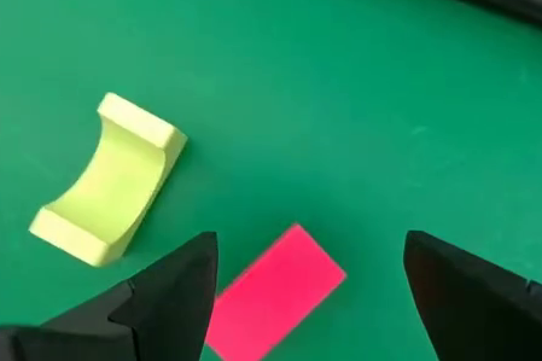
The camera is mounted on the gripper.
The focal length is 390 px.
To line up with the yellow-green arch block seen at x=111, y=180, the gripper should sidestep left.
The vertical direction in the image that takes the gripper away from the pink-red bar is up.
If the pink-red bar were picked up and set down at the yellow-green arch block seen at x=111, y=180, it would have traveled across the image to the left.
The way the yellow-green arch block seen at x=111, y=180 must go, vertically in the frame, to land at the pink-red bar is down.
